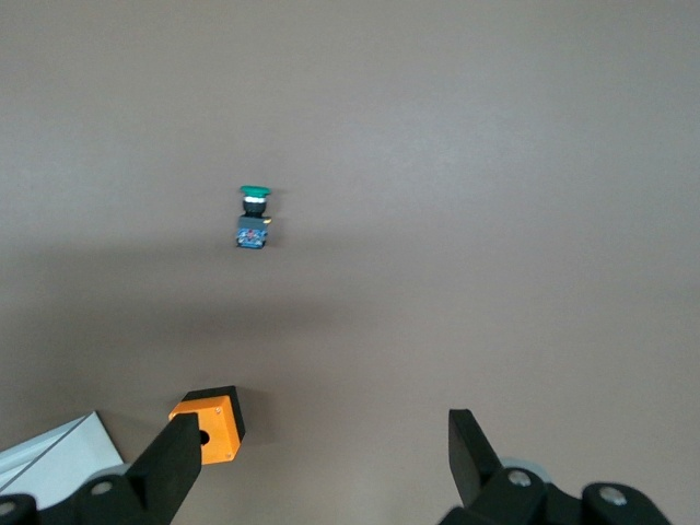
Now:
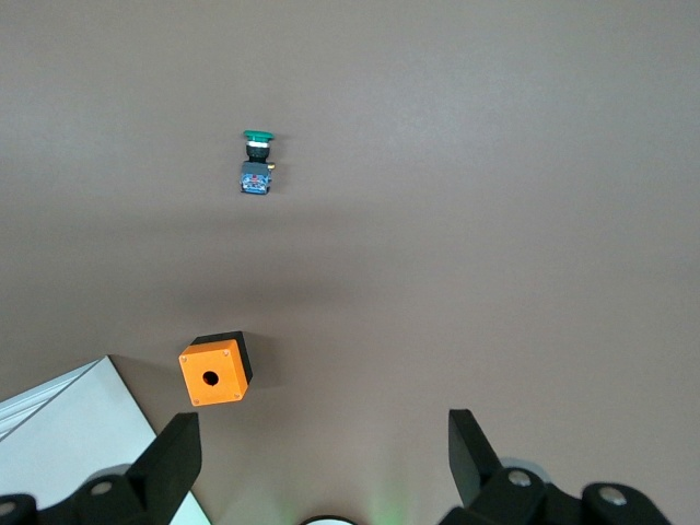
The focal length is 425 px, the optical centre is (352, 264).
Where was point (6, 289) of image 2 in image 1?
out of view
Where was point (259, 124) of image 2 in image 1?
[256, 179]
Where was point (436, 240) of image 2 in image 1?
[434, 293]
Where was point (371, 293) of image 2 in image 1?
[367, 347]
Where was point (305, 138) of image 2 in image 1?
[302, 193]
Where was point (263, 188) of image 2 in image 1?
[258, 242]
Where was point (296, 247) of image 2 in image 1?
[292, 301]
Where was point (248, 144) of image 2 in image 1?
[245, 200]
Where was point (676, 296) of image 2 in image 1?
[678, 350]
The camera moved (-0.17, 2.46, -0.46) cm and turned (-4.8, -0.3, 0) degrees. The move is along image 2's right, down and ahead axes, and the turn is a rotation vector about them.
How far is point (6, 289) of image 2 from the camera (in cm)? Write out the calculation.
Match in image 1: out of view, so can't triangulate
Depth ≈ 61.3 cm
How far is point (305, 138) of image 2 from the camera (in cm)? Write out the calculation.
Match in image 1: (302, 193)
Lens distortion: small
Corrected for the turn = (302, 193) rotated by (4.8, 0.3, 0) degrees = (303, 156)
Parallax in y = 156 − 138 = 18 px
Pixels from centre = 156 − 264 = -108 px
Depth = (focal length × move down − pixels from centre × move ahead) / parallax = (425 × 2.46 − (-108) × (-0.46)) / 18 = (1045.5 − 49.68) / 18 = 995.82 / 18 = 55.3 cm
